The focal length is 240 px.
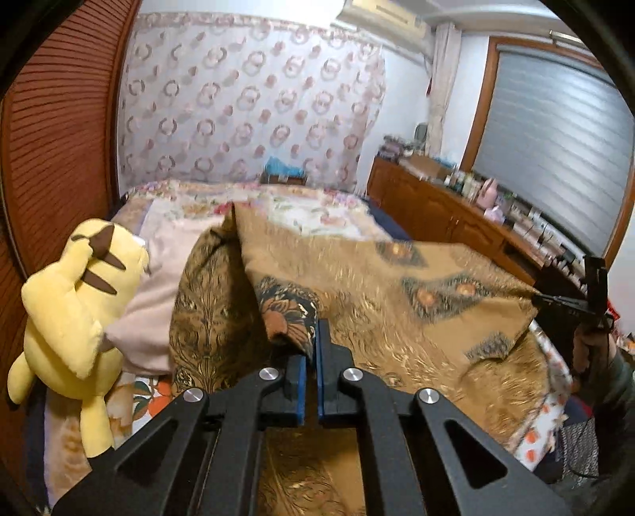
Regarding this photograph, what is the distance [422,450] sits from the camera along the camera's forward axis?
5.1cm

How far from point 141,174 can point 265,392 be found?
7.264 ft

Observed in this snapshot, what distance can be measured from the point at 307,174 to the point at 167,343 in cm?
204.2

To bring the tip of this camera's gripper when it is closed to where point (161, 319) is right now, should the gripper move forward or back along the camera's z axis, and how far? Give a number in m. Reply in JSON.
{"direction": "forward", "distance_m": 0.052}

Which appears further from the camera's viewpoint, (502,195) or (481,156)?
(481,156)

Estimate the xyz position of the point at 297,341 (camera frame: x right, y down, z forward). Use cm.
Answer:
(-0.6, 2.8, 9.2)

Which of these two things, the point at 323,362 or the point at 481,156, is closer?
the point at 323,362

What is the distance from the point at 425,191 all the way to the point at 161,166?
2.065 metres

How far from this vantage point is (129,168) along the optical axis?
1.525 meters

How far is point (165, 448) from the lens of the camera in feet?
0.153

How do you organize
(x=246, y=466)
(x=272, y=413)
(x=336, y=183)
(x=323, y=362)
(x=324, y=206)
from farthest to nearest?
(x=336, y=183) > (x=324, y=206) > (x=323, y=362) > (x=272, y=413) > (x=246, y=466)

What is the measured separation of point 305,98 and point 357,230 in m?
1.363

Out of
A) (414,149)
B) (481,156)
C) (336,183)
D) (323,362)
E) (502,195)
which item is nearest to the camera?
(323,362)

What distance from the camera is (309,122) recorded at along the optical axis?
1761 millimetres

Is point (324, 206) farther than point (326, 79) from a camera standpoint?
No

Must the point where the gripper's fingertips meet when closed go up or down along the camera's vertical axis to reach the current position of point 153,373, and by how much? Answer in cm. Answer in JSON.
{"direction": "down", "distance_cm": 5.6}

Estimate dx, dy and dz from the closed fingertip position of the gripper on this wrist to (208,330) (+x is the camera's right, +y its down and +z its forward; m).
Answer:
(-0.084, 0.015, 0.054)

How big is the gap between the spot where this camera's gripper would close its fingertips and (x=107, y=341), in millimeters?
177

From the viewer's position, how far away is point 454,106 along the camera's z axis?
62.40 inches

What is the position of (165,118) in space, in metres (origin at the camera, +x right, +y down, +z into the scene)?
(-1.134, -1.166, 1.410)

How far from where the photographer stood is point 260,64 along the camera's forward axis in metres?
1.368

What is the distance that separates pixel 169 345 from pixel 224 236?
0.382 feet

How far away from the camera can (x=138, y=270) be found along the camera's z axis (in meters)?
0.418

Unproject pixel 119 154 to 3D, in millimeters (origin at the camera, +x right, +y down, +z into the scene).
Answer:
(-1609, -954, 1431)

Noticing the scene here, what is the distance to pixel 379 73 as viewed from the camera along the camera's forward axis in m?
1.594

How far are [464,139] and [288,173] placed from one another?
1530 mm

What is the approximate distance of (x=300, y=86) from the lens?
1.558 m
